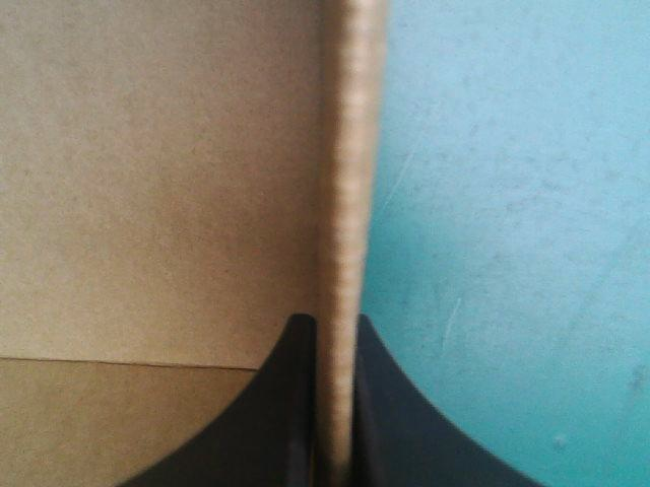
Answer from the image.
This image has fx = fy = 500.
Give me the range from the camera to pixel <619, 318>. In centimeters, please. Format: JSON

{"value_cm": 18.1}

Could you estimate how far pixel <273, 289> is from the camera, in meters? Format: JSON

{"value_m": 0.172}

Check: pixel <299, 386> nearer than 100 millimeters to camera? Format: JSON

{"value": true}

